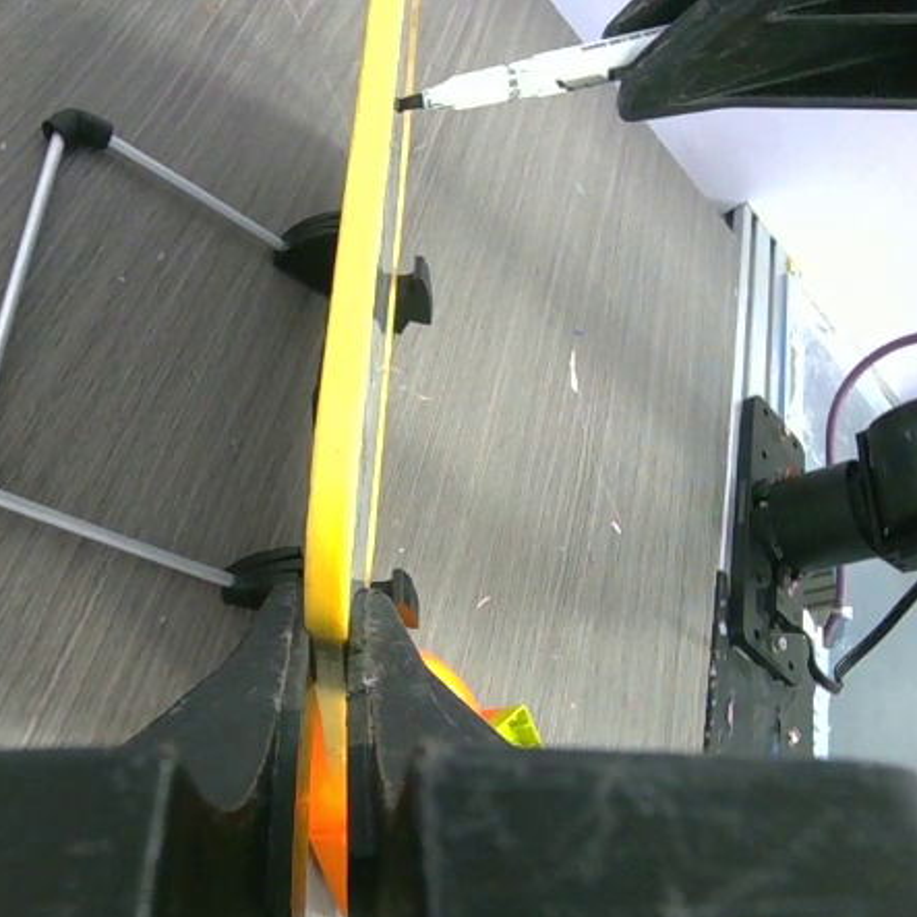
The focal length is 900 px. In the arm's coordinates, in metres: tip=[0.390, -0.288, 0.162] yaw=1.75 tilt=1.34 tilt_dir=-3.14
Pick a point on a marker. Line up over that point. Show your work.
Marker: at (574, 69)
Where the gripper would land: (24, 724)
Offset right in the image ≈ 0.055 m
Offset up in the image ≈ 0.138 m
Image right, in the arm's axes = (cos(yaw), sin(yaw)) = (cos(1.75), sin(1.75)) = (-0.178, 0.984)
Image up, in the arm's axes = (-sin(yaw), cos(yaw)) = (-0.984, -0.178)
Move = offset right × image right + offset up × image up = 0.055 × (-0.178, 0.984) + 0.138 × (-0.984, -0.178) = (-0.146, 0.030) m
Goal = tip + move = (0.390, -0.288) + (-0.146, 0.030) = (0.244, -0.258) m
Length of the move = √((-0.146)² + 0.030²) = 0.149 m
Lined up before moving (within 0.02 m)? 0.149 ≥ 0.02, so no
